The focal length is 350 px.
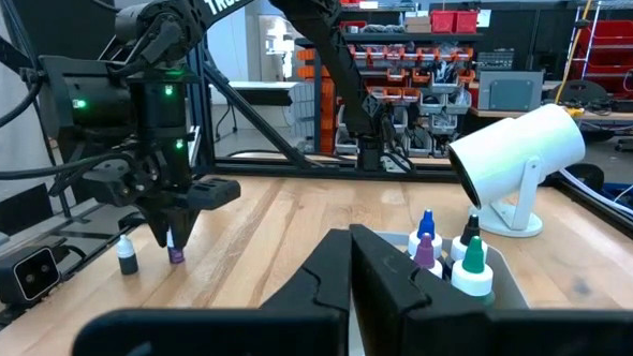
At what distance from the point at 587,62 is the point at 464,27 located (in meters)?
2.389

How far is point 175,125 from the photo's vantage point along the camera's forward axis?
1.224ft

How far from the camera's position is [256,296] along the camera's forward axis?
37.7cm

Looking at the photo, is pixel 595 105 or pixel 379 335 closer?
pixel 379 335

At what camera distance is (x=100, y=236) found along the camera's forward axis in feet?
6.727

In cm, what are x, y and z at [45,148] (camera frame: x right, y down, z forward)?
(-168.2, -18.3, 213.3)

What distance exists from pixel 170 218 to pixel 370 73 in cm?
198.4

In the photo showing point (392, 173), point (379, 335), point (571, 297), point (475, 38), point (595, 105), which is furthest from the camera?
point (595, 105)

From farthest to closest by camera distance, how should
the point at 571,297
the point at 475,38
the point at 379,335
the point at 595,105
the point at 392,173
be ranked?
1. the point at 595,105
2. the point at 475,38
3. the point at 392,173
4. the point at 571,297
5. the point at 379,335

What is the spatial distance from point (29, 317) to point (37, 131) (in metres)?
2.264

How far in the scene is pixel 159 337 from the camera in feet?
0.117

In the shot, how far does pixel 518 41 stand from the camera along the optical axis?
3551 mm

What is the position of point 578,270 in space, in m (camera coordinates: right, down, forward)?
(0.318, 0.113, 0.420)

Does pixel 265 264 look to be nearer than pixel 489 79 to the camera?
Yes

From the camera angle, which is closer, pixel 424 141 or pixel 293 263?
pixel 293 263

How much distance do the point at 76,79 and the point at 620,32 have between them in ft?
15.332

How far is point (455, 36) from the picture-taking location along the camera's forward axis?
2.020m

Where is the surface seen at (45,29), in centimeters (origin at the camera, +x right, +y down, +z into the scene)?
(-164.6, -90.2, 208.4)

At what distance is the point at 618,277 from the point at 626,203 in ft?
7.856

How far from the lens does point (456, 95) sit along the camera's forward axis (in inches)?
83.27

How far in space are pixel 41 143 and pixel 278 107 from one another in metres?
2.061

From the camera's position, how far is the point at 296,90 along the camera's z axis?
2635mm

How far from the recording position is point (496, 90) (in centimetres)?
207.0
